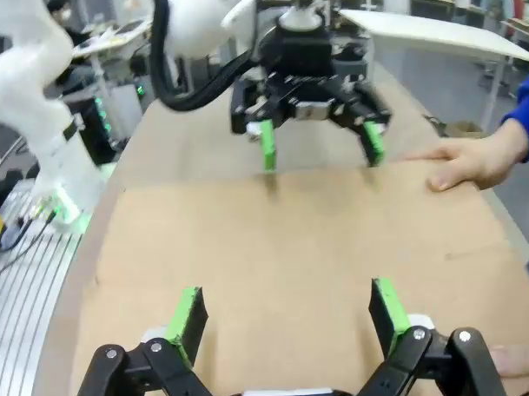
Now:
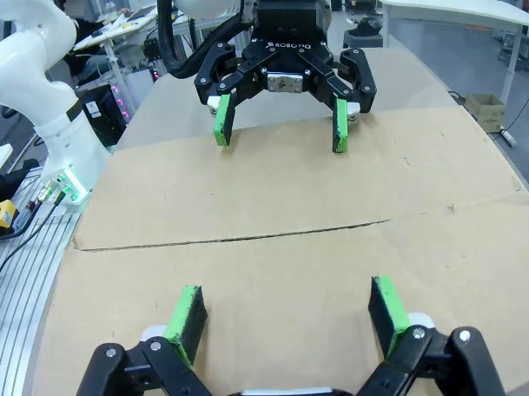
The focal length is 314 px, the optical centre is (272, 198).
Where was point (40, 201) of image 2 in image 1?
[31, 219]
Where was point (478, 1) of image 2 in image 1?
[463, 30]
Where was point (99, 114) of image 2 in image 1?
[84, 126]
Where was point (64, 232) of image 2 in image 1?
[55, 251]
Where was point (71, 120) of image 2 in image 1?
[67, 139]
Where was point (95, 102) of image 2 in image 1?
[80, 114]
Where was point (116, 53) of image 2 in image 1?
[102, 66]
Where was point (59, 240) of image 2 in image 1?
[50, 259]
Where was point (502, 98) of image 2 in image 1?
[482, 125]
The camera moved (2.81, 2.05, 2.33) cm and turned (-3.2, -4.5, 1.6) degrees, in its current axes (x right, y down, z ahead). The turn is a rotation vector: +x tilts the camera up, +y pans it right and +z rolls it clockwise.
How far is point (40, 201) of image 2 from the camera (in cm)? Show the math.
Match in image 1: (31, 219)
Lens distortion: too large to triangulate
Depth by eye ≈ 53.7 cm
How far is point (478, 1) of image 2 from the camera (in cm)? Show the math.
Match in image 1: (463, 30)
Lens distortion: too large to triangulate
Depth by eye ≈ 122.5 cm
